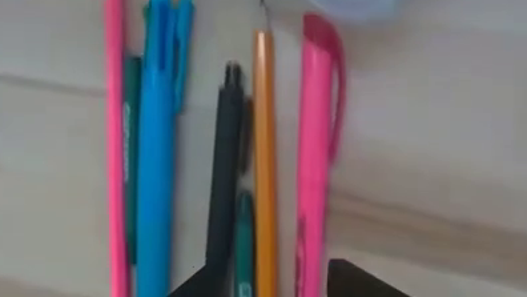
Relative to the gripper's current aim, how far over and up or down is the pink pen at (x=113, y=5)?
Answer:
left by 6.3cm and up by 6.9cm
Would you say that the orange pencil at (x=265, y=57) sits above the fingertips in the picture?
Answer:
yes
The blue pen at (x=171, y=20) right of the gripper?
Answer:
no
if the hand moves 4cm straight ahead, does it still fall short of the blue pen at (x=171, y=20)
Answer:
yes
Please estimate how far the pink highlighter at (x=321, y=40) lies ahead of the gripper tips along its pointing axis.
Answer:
7.3cm
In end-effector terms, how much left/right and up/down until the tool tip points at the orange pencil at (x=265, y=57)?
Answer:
left by 0.0cm and up by 4.9cm
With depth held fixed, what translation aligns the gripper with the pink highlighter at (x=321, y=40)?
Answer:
right by 2.0cm and up by 5.5cm
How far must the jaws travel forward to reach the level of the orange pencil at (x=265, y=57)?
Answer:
8.1cm
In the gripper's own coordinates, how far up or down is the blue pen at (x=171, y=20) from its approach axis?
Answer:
up by 6.2cm
